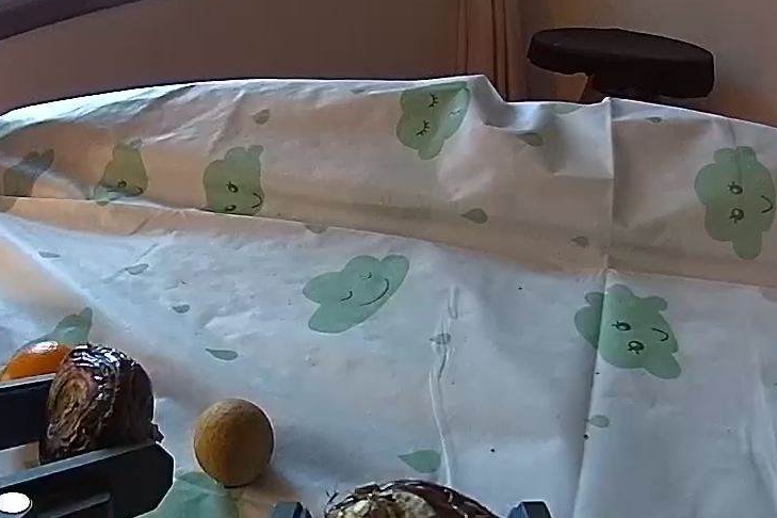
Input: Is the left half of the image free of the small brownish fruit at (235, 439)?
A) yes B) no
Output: B
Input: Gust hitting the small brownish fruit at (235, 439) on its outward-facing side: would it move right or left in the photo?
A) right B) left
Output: A
